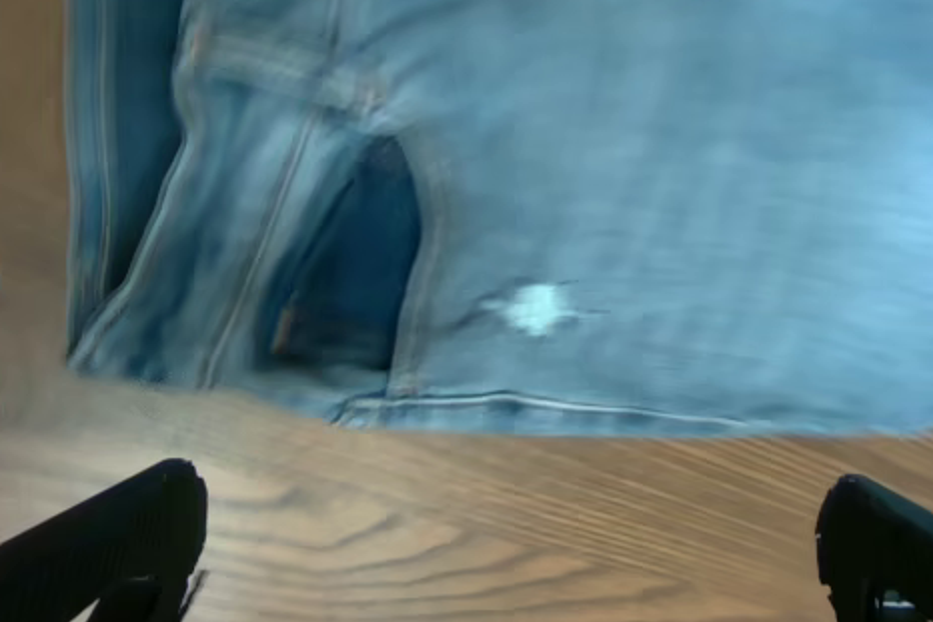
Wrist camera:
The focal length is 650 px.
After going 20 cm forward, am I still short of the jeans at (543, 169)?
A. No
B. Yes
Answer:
A
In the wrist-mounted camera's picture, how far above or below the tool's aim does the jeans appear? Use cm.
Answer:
Up by 0.3 cm.
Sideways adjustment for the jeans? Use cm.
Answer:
Right by 1.0 cm.
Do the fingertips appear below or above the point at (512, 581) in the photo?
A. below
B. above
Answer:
B
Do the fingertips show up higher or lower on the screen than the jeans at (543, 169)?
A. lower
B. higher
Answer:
A
